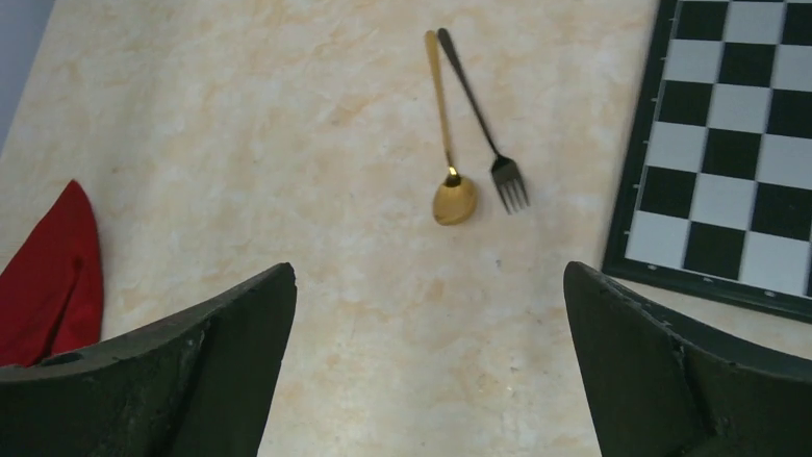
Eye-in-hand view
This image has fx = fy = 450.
With respect to the gripper tips, the lateral displacement of the gold spoon near 455,201 is 16mm right.
For alignment with the dark fork near 504,170, the direction of travel is right.
To be level with the dark fork near 504,170, the gripper must still advance 194mm.
The forward offset of the gold spoon near 455,201 from the gripper's fingertips along the gripper's axis is 168mm.
